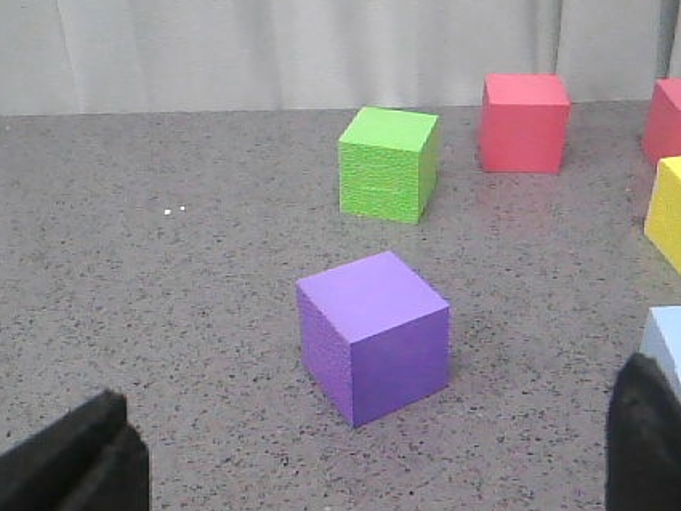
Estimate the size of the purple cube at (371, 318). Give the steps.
Physical size: about 8.1 cm
Opposite edges: (353, 263), (400, 406)
Apparent size = sqrt((400 - 353)^2 + (406 - 263)^2) = 151 px
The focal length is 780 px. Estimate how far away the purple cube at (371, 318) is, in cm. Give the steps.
Depth = focal length * physical size / apparent size = 780 * 8.1 / 151 = 41.8 cm
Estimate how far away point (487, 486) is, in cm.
38.1
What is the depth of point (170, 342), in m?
0.47
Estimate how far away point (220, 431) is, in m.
0.41
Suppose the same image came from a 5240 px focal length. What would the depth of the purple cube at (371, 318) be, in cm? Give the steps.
Depth = focal length * physical size / apparent size = 5240 * 8.1 / 151 = 281.1 cm
